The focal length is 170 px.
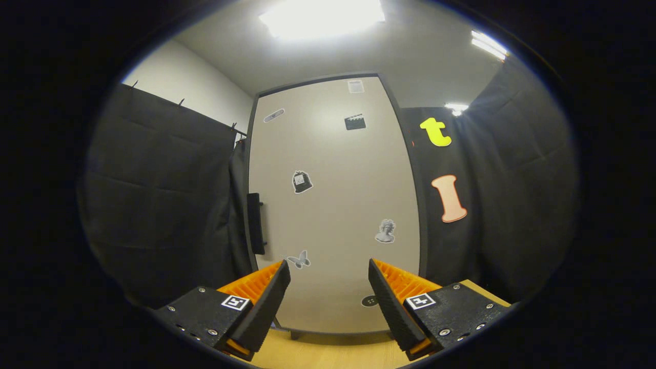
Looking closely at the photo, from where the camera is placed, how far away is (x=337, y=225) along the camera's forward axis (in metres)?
0.311

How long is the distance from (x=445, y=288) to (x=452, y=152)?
4.020ft

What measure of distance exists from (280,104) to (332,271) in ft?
1.600

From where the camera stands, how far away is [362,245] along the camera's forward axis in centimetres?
29.7

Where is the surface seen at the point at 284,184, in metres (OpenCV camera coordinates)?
(-0.095, -0.008, 0.343)

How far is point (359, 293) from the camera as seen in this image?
0.284m

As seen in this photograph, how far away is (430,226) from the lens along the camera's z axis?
87.5cm

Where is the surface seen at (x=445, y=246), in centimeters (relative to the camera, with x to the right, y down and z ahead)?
(75.9, 42.8, 80.8)

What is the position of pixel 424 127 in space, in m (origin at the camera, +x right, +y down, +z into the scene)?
(0.754, -0.544, 1.053)

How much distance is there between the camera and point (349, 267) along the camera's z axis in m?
0.295

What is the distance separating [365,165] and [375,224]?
0.132m

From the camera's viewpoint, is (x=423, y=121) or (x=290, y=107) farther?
(x=423, y=121)

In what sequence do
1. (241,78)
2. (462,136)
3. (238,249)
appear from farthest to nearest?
(241,78) > (238,249) > (462,136)

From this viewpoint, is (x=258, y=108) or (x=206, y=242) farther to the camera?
(x=206, y=242)

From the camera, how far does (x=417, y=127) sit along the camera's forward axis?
1.077 meters

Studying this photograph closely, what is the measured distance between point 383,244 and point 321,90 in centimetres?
44.3

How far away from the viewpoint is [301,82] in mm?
389

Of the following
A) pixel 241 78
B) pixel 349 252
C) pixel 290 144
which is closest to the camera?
pixel 349 252

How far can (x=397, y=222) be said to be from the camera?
291 millimetres

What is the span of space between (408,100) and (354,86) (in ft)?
8.067

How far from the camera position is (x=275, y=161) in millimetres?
358

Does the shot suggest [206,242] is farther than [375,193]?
Yes

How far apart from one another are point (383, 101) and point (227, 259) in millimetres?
1464
